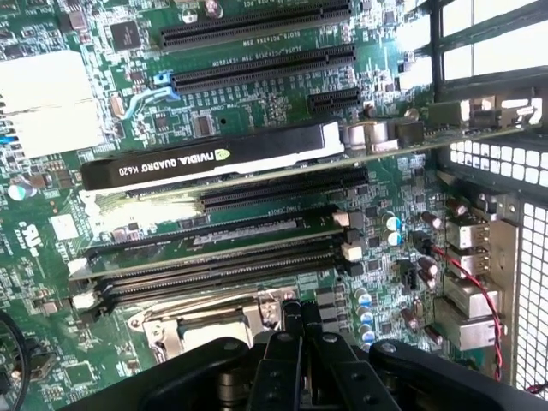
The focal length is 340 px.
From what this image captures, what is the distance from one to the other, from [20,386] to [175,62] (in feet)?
0.64

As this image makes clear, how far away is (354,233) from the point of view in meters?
0.18

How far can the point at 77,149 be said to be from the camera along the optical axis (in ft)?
0.57

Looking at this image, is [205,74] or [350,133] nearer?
[350,133]

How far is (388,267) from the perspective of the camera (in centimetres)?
20.4

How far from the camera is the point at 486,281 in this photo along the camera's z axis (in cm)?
19.0

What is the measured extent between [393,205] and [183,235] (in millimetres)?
120

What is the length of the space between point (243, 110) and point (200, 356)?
0.400 ft

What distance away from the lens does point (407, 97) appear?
17.7 cm

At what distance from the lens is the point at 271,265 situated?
0.20 meters

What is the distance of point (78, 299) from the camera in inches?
7.00

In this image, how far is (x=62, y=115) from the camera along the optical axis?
160mm

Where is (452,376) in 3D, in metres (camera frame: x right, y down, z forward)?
(0.045, 0.042, 0.084)

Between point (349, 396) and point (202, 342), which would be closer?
point (349, 396)

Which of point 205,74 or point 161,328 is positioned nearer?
point 205,74

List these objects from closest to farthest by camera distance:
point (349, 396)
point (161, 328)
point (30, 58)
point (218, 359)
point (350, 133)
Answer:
1. point (349, 396)
2. point (218, 359)
3. point (350, 133)
4. point (30, 58)
5. point (161, 328)

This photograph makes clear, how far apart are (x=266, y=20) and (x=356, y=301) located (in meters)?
0.16

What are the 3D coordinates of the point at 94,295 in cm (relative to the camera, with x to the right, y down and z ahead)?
(-9.8, 4.7, 18.3)

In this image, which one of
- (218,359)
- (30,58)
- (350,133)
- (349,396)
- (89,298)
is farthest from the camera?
(89,298)

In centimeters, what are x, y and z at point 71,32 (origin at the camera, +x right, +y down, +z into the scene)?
(-9.7, -8.4, 15.9)

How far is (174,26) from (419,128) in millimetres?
116

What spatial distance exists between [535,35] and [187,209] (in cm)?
16.8

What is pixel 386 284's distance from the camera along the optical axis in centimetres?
20.8
